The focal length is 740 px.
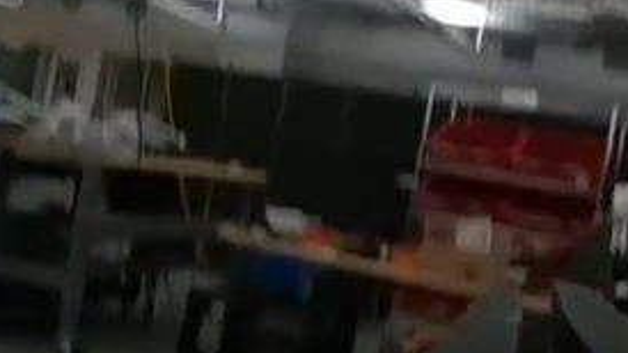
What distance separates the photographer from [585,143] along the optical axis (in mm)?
4565

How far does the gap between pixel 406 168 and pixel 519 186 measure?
2.515 feet

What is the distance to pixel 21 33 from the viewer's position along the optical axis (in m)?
5.251

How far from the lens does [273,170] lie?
5.202 m

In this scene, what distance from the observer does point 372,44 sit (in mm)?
5129

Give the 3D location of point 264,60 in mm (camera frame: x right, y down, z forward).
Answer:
(-310, -797, 5330)

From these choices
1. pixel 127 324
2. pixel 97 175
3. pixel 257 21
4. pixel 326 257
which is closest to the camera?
pixel 326 257

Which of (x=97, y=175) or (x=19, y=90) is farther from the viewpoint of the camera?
(x=19, y=90)

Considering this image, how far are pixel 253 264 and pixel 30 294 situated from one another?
1.467m

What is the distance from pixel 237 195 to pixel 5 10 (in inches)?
75.76

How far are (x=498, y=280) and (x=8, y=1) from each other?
386.0cm

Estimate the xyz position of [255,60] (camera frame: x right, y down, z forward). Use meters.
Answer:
(-0.373, -0.798, 5.350)

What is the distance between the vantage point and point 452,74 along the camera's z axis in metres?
4.949

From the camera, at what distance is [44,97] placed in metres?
4.970

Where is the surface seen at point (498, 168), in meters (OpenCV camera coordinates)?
(1.216, -0.054, 4.777)

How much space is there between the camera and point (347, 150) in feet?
16.701

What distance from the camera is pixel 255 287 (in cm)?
369.3

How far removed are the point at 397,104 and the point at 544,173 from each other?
3.637ft

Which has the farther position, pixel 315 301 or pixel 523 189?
pixel 523 189

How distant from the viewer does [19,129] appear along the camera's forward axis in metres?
4.497

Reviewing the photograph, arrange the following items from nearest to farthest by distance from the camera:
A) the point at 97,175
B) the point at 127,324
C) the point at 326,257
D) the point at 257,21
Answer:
the point at 326,257
the point at 97,175
the point at 127,324
the point at 257,21

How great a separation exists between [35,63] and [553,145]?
3.333 m

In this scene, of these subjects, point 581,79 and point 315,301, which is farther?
point 581,79
